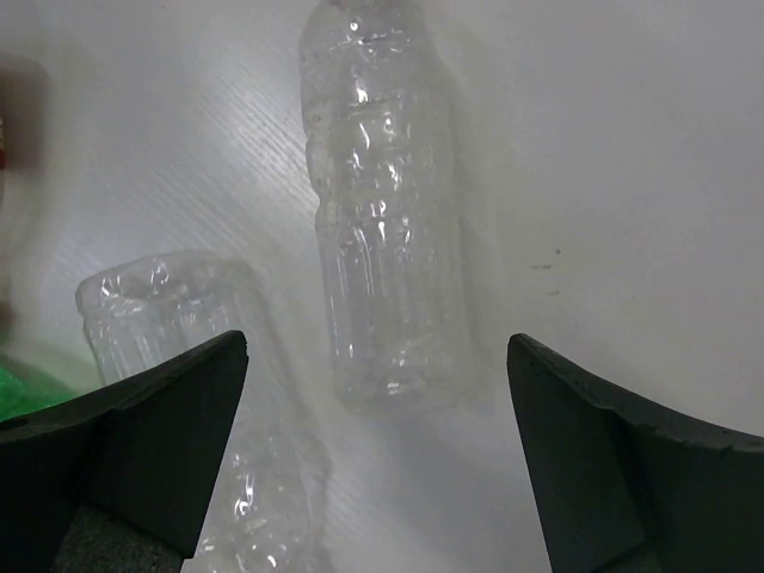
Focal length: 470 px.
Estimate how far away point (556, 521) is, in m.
0.105
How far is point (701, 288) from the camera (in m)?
0.237
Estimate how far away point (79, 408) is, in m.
0.085
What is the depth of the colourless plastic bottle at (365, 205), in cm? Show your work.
Real size ≈ 6.9 cm
Edge pixels: (317, 210), (453, 197)
Size in pixels = √((453 − 317)² + (210 − 197)²) = 137 px
Distance = focal length × real size ÷ size in pixels = 470 × 6.9 ÷ 137 = 23.7 cm
